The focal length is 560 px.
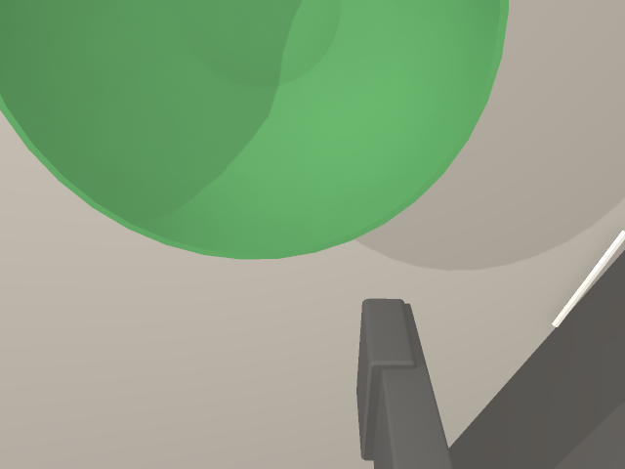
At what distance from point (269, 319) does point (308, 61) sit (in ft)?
0.547

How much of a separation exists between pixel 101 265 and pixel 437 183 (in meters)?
0.203

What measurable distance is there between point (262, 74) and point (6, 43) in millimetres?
108

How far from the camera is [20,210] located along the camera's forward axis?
1.052 feet

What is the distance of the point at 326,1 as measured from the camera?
10.14 inches

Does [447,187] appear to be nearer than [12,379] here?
Yes

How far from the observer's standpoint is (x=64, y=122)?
9.41 inches

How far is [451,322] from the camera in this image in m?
0.364

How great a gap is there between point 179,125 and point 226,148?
2.4 centimetres

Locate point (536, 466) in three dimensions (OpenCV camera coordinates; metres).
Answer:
(0.279, 0.289, 0.687)

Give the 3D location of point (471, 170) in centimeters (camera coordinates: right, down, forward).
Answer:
(8.8, -3.5, 30.6)

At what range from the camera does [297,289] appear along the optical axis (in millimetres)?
349

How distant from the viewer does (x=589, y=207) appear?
0.318m

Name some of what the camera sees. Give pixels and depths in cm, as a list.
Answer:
- bowl (241, 108): 28.2 cm

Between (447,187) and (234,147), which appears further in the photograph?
(447,187)

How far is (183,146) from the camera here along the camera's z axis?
0.896 ft

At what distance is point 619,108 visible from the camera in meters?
0.287
